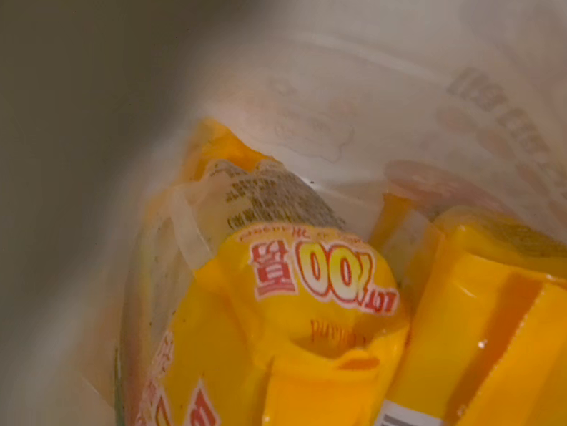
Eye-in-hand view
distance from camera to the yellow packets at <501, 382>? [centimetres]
11.4 centimetres
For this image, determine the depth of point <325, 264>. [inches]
4.4 inches
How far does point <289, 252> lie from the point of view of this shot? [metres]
0.111 metres
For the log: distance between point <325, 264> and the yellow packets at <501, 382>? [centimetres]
5.3 centimetres
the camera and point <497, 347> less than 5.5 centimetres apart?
no
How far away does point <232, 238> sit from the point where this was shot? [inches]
4.5 inches
